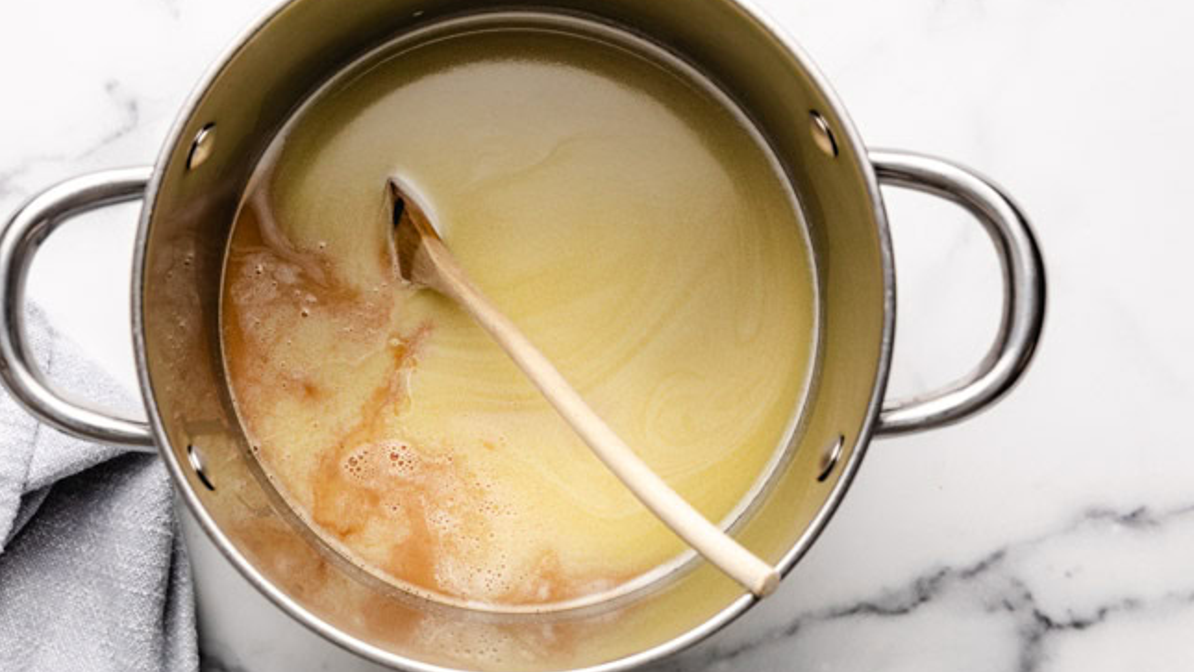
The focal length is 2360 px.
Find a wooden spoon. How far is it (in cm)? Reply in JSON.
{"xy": [552, 384], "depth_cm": 78.5}
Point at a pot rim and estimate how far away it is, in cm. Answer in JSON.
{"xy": [448, 671], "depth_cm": 75.7}
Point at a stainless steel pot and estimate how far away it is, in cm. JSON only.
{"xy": [273, 99], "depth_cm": 82.5}
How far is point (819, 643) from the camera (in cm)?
85.3
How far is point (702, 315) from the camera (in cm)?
83.2
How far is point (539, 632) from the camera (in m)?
0.823
